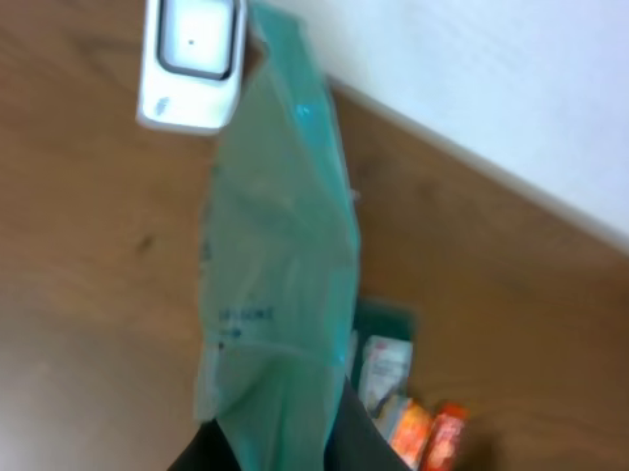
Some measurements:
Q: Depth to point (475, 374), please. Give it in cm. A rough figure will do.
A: From the viewpoint of this photo, point (475, 374) is 55 centimeters away.
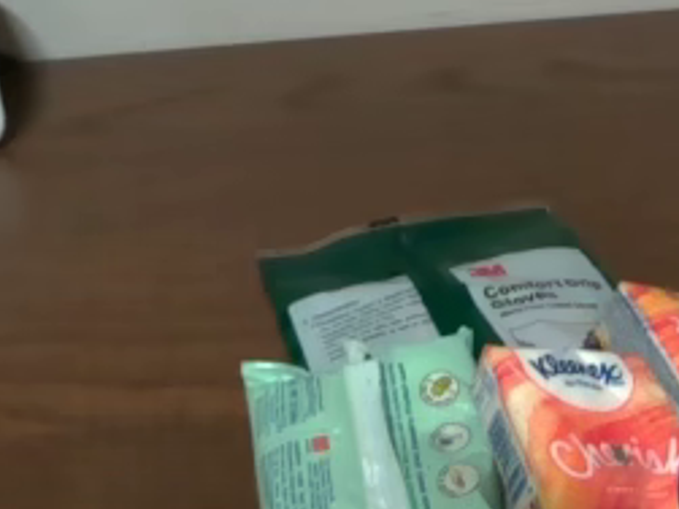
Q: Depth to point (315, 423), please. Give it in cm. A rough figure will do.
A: From the viewpoint of this photo, point (315, 423) is 29 centimeters away.
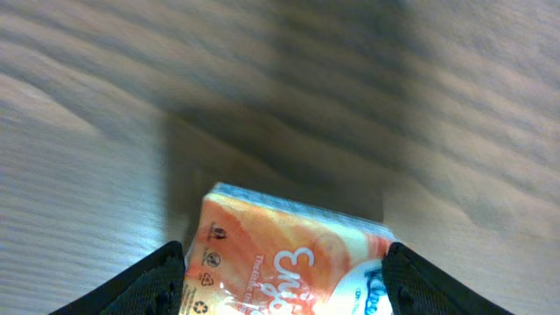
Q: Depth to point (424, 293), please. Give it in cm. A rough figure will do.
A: From the viewpoint of this photo, point (424, 293) is 7 centimeters away.
